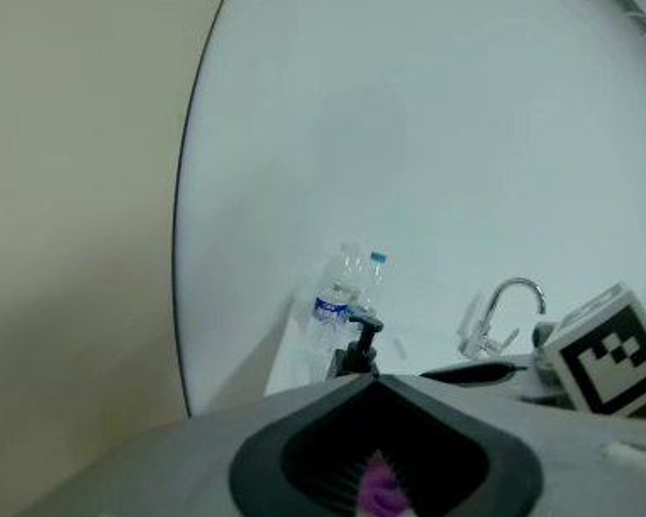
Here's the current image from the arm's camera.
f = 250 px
The 3D distance between the surface at column 245, row 316 and the surface at column 540, row 80 comes to 117 cm.
The distance between the lens and the surface at column 540, row 80 is 54 cm.
The distance from the camera to the surface at column 134, row 256 is 48 cm.
The real-world distance between the surface at column 412, row 129 and the surface at column 194, row 229 is approximately 61 cm.
